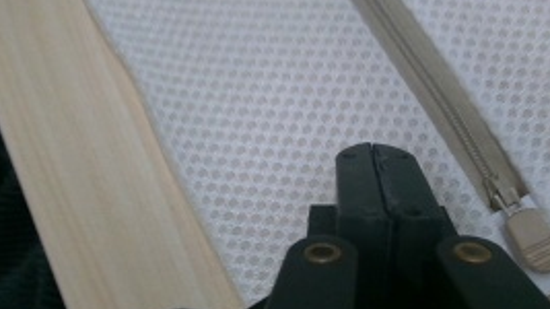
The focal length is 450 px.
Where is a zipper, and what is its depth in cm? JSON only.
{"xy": [538, 250], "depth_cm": 12.4}
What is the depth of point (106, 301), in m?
0.139
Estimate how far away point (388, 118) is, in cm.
13.6
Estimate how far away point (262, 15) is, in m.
0.147
